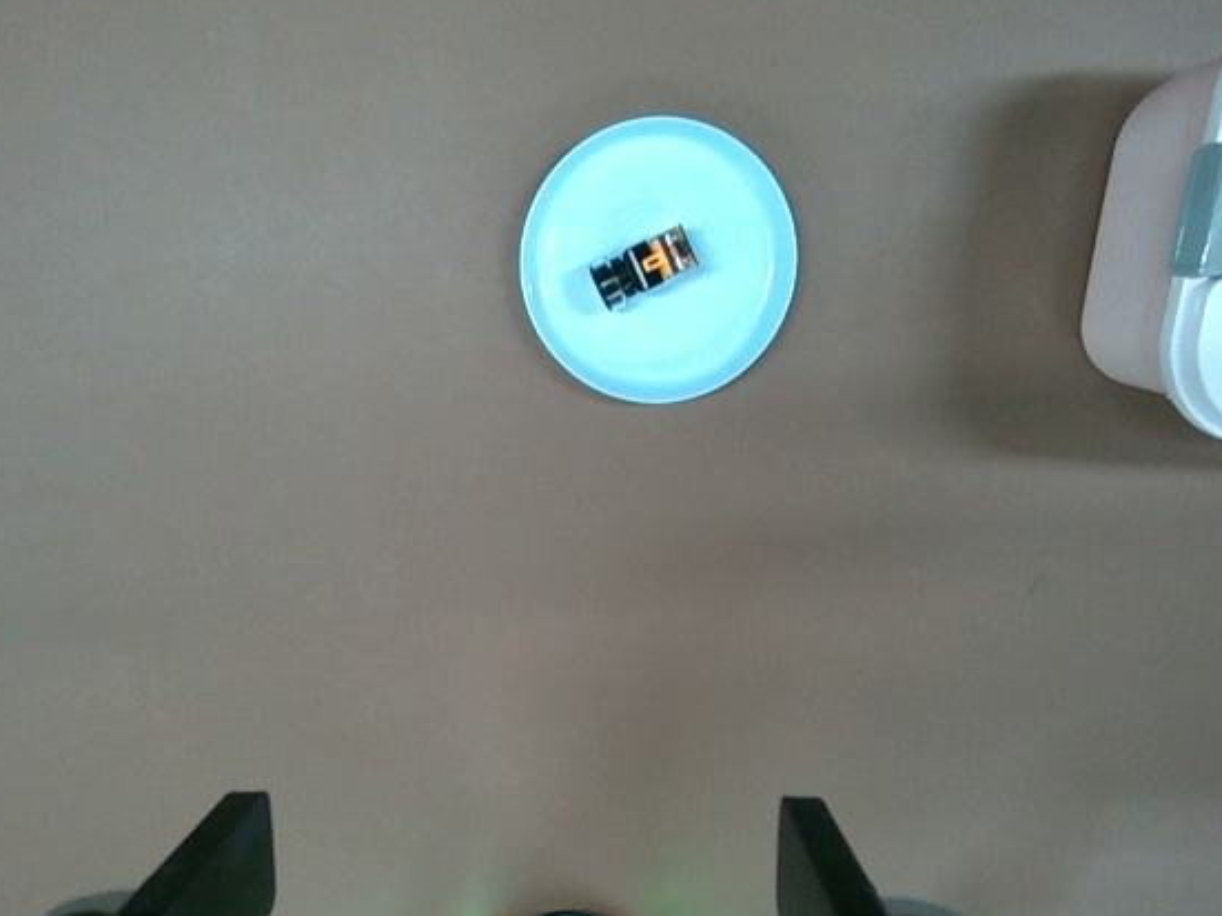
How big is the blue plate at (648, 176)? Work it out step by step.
Real size ≈ 18.5 cm
Edge pixels: (659, 118), (659, 402)
Size in the image = 402 - 118 = 284 px
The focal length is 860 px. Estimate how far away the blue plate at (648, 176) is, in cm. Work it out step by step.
Depth = focal length · real size / size in the image = 860 · 18.5 / 284 = 56.0 cm
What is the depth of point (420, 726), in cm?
68.7
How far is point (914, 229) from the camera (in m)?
0.58
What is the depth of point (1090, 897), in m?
0.72
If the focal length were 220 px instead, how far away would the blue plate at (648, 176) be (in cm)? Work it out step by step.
Depth = focal length · real size / size in the image = 220 · 18.5 / 284 = 14.3 cm
